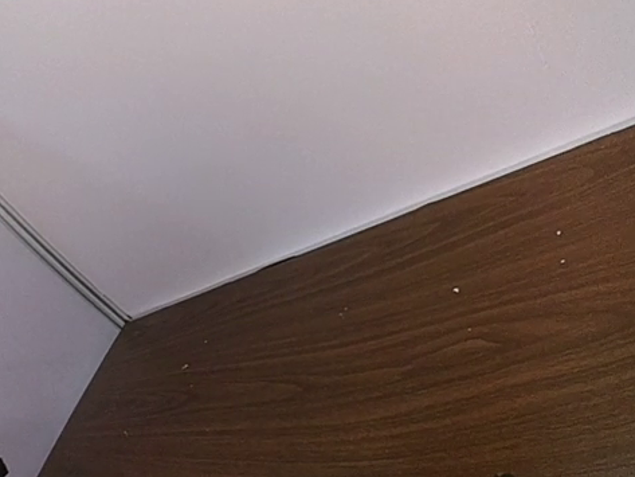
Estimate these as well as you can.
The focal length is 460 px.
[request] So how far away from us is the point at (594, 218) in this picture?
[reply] Somewhere near 0.370 metres.
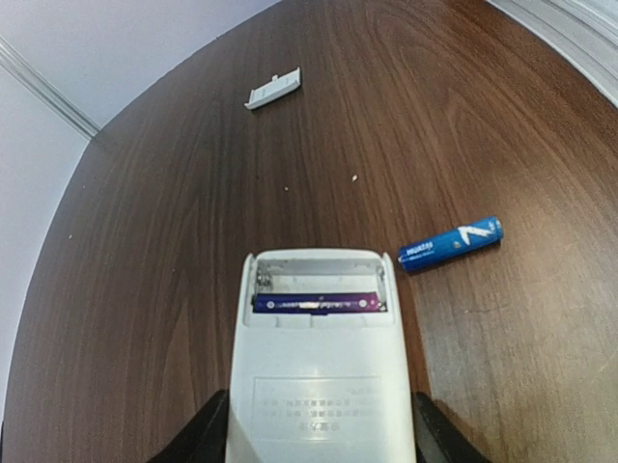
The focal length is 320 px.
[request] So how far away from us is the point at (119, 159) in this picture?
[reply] Somewhere near 0.382 metres.
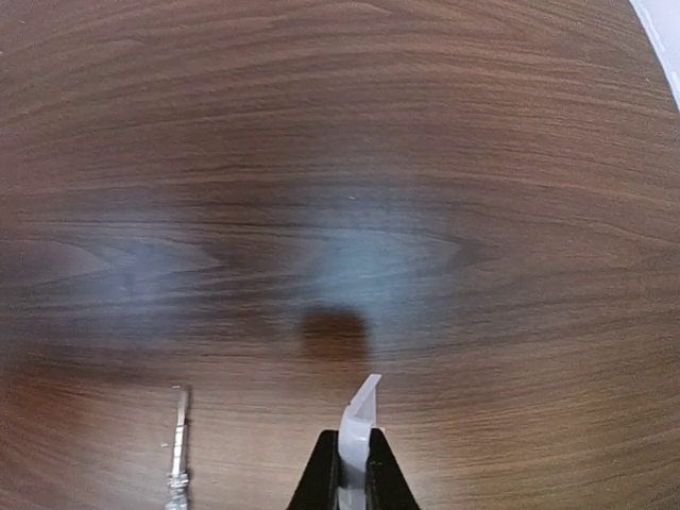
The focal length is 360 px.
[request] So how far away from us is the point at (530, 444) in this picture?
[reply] Somewhere near 0.185 metres.
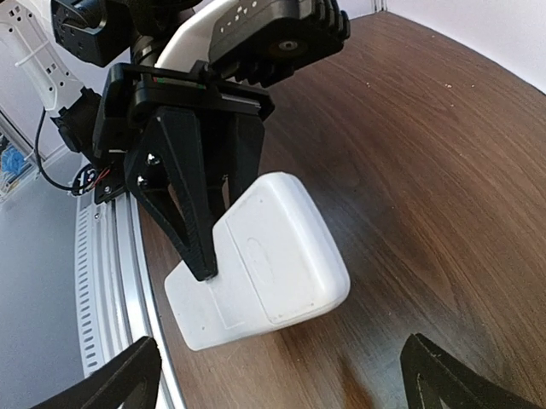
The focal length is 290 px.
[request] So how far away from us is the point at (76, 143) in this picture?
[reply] Somewhere near 0.368 metres.
